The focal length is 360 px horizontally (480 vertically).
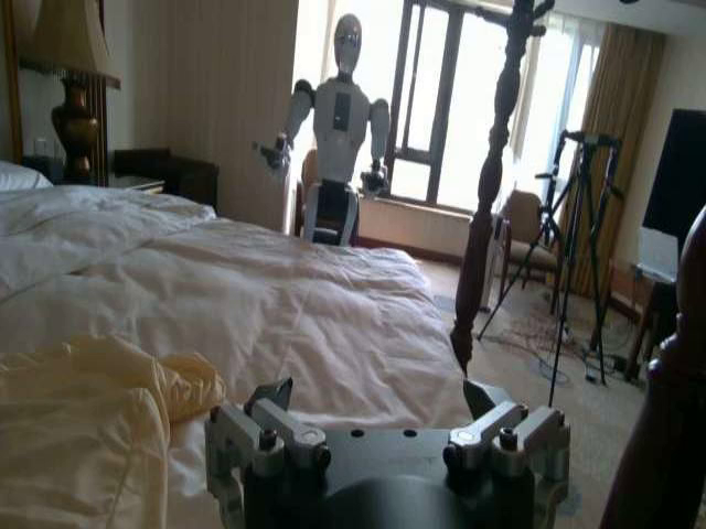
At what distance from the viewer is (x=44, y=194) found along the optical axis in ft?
3.98

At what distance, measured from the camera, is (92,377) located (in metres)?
0.55

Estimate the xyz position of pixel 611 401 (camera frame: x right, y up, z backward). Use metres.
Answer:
(1.453, -0.558, -2.027)

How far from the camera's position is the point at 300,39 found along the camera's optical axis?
3.43 meters

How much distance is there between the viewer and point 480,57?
439.4 cm

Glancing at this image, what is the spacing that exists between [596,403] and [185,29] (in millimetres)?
3872

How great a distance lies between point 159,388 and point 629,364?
8.912 ft

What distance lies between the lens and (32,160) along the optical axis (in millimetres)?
1799

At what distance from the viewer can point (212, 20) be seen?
10.724ft

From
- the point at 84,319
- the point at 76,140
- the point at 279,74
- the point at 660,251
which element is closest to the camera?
the point at 84,319

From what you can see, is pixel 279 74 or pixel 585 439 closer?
pixel 585 439

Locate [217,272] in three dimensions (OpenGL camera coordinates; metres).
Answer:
(-0.436, -0.003, -1.121)

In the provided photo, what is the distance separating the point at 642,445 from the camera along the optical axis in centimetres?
45.4

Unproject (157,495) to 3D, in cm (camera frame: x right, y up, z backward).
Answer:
(-24.5, -20.6, -43.6)

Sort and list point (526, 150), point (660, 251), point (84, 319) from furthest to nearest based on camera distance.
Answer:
point (526, 150)
point (660, 251)
point (84, 319)

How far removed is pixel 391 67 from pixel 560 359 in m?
3.23

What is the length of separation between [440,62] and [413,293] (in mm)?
3829

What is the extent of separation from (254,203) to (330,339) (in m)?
2.84

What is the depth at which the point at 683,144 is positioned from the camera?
10.557ft

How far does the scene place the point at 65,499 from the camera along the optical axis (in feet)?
1.25

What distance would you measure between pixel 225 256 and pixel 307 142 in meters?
2.93
